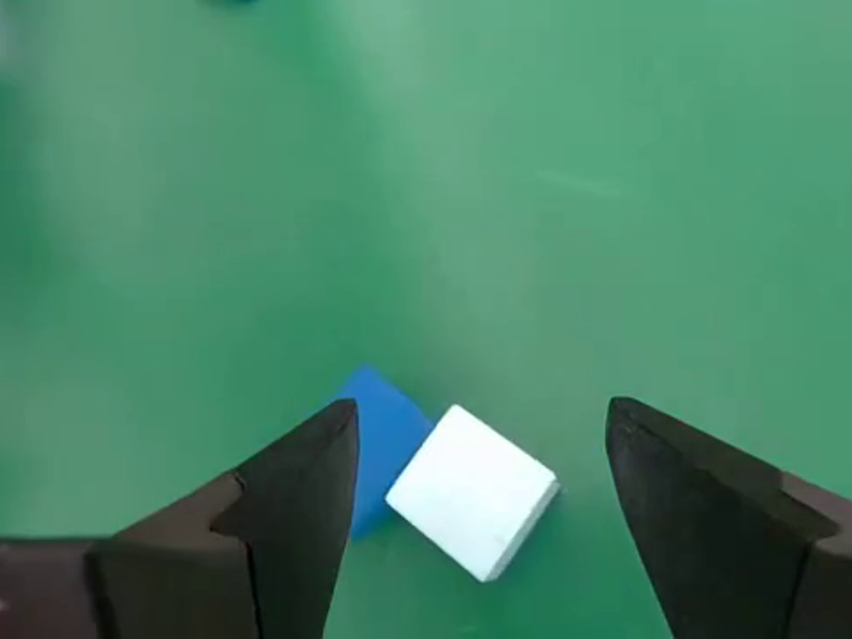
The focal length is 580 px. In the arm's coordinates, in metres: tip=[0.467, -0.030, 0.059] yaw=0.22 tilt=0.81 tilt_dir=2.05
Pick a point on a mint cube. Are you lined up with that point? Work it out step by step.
Mint cube: pixel (473, 492)
Going straight down, the gripper lands at: (502, 452)
Offset right in the image ≈ -0.007 m
Offset up in the image ≈ -0.009 m
Image right, in the arm's axes = (cos(yaw), sin(yaw)) = (cos(0.22), sin(0.22)) = (0.976, 0.218)
Image up, in the arm's axes = (-sin(yaw), cos(yaw)) = (-0.218, 0.976)
Move = offset right × image right + offset up × image up = -0.007 × (0.976, 0.218) + (-0.009) × (-0.218, 0.976) = (-0.005, -0.010) m
Target = tip + move = (0.467, -0.030) + (-0.005, -0.010) = (0.462, -0.040) m
Length of the move = √((-0.005)² + (-0.010)²) = 0.011 m
Lined up (within 0.02 m)? 0.011 < 0.02, so yes
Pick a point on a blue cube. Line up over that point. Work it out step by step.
Blue cube: pixel (371, 471)
Going straight down, the gripper lands at: (502, 452)
Offset right in the image ≈ -0.036 m
Offset up in the image ≈ -0.001 m
Image right, in the arm's axes = (cos(yaw), sin(yaw)) = (cos(0.22), sin(0.22)) = (0.976, 0.218)
Image up, in the arm's axes = (-sin(yaw), cos(yaw)) = (-0.218, 0.976)
Move = offset right × image right + offset up × image up = -0.036 × (0.976, 0.218) + (-0.001) × (-0.218, 0.976) = (-0.035, -0.009) m
Target = tip + move = (0.467, -0.030) + (-0.035, -0.009) = (0.432, -0.039) m
Length of the move = √((-0.035)² + (-0.009)²) = 0.036 m
Lined up to begin with (within 0.02 m)? 0.036 ≥ 0.02, so no
